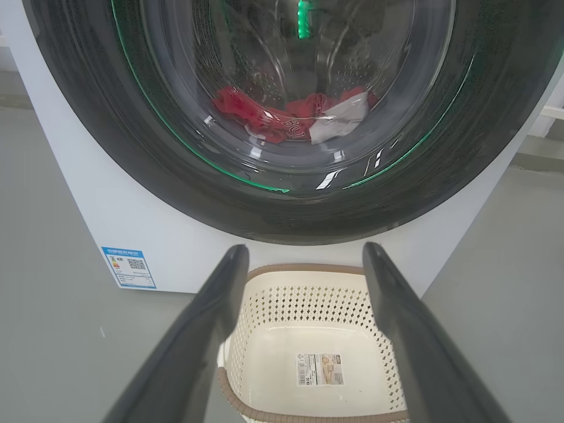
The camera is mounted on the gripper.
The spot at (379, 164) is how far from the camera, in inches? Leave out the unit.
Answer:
12.7
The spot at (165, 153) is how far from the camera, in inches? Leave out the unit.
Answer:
12.7
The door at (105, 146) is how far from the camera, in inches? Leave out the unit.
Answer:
12.3
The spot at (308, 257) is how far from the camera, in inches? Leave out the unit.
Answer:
18.2
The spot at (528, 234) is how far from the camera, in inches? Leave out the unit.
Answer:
29.5
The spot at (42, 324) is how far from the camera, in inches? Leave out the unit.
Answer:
20.0
